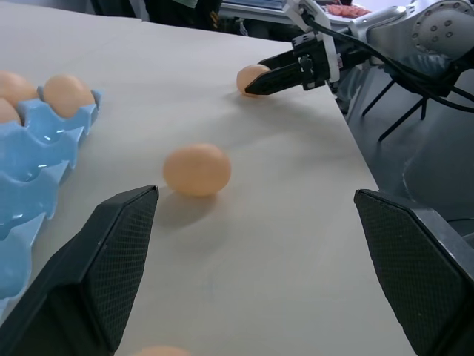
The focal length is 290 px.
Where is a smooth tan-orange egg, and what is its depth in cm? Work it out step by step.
Location: (254, 70)
Edges: (243, 94), (257, 65)
Span in the image = sqrt((257 - 243)^2 + (94 - 65)^2) = 32 px
True span: about 4.0 cm
Depth = focal length * true span / span in the image = 290 * 4.0 / 32 = 36.2 cm
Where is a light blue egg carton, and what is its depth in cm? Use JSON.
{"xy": [38, 150], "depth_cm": 20.4}
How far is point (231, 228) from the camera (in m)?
0.20
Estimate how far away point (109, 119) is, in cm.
29.7
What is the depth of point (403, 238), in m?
0.07
